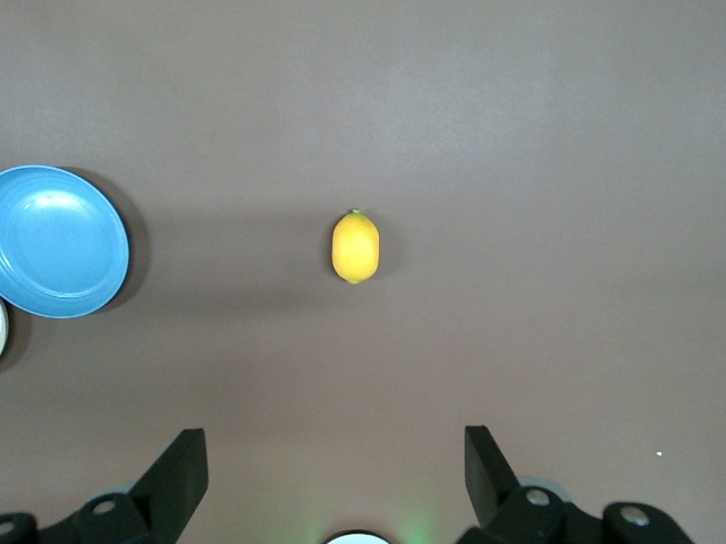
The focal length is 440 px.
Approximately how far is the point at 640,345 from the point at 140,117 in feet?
2.448

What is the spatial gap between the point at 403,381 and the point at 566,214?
0.322 meters

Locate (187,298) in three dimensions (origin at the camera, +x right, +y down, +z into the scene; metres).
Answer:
(-0.245, 0.034, 0.601)

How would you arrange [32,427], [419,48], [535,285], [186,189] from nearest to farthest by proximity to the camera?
[419,48] → [186,189] → [535,285] → [32,427]

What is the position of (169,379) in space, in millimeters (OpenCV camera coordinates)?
(-283, 152, 631)

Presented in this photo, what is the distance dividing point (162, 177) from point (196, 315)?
0.190 metres

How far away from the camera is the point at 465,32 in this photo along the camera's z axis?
0.525 m

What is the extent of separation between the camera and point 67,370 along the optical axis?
24.57 inches

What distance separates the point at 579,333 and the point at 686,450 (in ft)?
0.903

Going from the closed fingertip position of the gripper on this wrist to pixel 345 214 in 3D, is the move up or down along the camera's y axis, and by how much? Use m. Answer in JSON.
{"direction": "up", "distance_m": 0.137}

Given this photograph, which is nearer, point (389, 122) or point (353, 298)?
point (389, 122)

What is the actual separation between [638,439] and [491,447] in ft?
2.259

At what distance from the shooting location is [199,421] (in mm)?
648

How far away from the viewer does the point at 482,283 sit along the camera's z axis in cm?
60.3

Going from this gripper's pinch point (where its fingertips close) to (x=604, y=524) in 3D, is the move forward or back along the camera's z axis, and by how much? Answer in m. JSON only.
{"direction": "back", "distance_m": 0.065}

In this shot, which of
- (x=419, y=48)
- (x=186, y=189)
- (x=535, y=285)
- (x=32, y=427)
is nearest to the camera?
(x=419, y=48)

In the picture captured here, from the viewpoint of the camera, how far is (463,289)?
605 millimetres

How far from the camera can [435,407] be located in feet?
2.128

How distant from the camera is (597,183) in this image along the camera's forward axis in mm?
572

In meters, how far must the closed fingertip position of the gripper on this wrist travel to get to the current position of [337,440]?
0.532

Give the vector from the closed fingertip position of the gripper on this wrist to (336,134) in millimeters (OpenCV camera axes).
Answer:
(-26, -235, 388)

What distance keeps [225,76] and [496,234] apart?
0.398 meters

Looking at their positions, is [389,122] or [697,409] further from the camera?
[697,409]

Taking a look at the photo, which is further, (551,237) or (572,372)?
(572,372)

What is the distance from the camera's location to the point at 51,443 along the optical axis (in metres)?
0.653

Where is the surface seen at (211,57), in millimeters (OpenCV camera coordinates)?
(-187, -263, 528)

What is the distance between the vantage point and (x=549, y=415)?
0.655 metres
